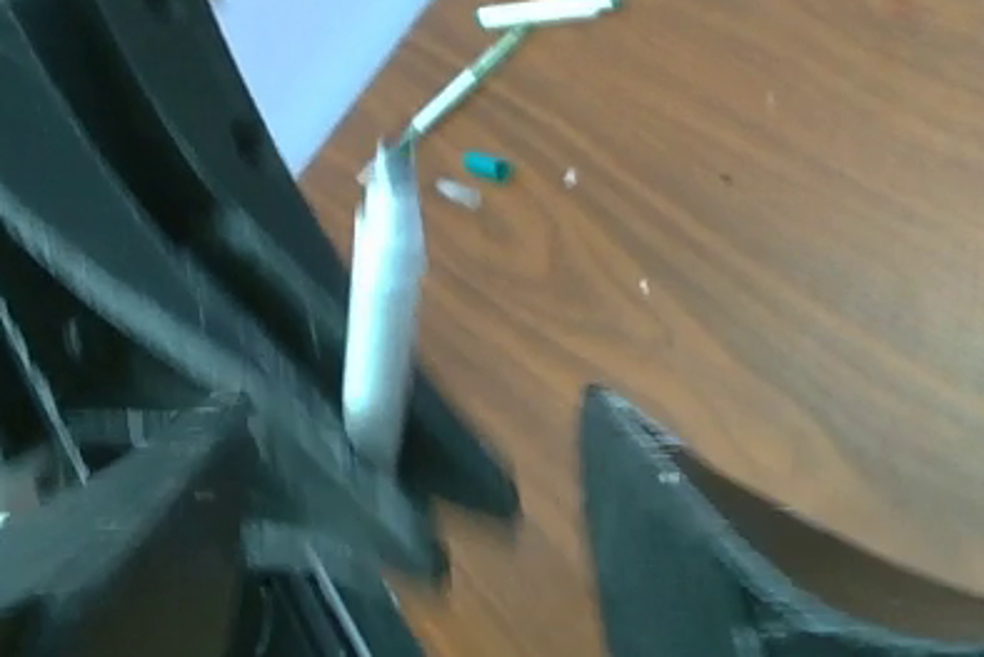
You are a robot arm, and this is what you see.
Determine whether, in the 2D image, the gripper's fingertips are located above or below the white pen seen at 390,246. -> below
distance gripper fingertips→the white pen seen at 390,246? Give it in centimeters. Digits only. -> 2.9
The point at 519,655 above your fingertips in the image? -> no
